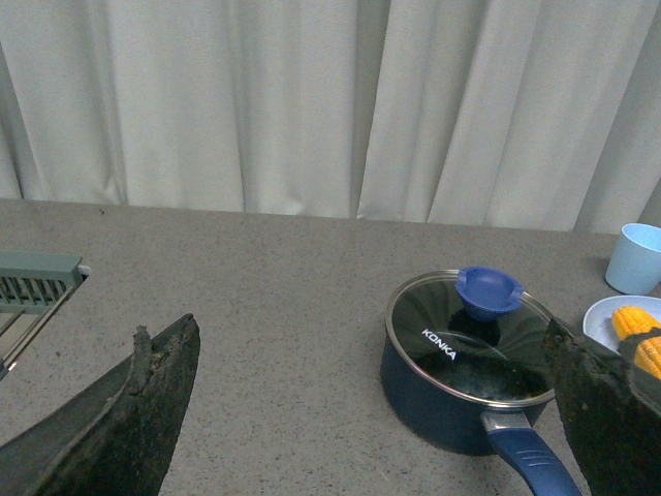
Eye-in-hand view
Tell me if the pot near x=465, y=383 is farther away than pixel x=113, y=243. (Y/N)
N

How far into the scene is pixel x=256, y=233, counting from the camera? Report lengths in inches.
About 26.1 inches.

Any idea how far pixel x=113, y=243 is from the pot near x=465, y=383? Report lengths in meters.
The distance is about 0.536 meters.

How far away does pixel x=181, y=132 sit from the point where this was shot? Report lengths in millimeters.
Around 642 millimeters.

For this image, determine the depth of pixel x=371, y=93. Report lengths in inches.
Approximately 24.2 inches.

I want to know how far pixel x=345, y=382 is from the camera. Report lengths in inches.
About 16.8 inches.

